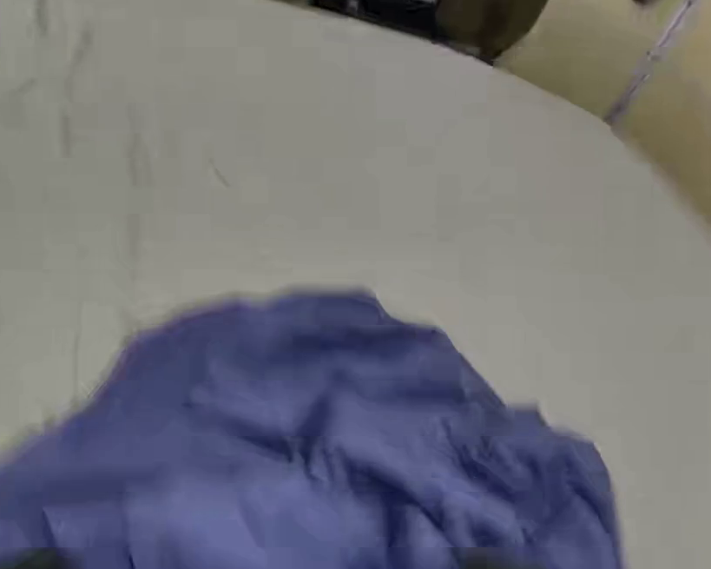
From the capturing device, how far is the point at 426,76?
0.844m

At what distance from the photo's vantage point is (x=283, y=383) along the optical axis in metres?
0.287

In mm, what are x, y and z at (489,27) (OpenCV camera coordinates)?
(457, -827, 1452)

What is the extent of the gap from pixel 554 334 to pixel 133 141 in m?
0.425

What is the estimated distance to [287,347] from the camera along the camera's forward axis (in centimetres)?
30.7

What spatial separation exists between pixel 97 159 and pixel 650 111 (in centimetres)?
187.8

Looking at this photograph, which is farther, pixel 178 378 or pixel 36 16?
pixel 36 16

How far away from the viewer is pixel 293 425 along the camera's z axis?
265 mm

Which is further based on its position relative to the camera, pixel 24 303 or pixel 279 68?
pixel 279 68

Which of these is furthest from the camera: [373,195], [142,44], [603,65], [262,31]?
[603,65]

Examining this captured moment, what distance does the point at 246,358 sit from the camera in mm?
290

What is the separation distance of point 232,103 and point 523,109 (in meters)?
0.667

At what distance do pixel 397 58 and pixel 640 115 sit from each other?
1284 mm

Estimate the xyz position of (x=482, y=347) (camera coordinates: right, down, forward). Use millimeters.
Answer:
(103, 48, 389)

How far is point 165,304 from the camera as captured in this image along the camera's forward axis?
30.3 cm

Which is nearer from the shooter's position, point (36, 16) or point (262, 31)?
point (36, 16)

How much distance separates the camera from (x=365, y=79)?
708mm

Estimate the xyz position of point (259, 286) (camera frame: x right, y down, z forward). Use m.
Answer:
(-0.068, 0.001, 0.344)

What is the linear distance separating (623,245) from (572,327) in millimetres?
291

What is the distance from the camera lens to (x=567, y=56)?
196.6 cm

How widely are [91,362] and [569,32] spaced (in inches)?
92.95

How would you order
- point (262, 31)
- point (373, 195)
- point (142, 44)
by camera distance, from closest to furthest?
point (373, 195) < point (142, 44) < point (262, 31)

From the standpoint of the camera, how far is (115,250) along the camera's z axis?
31.5 cm
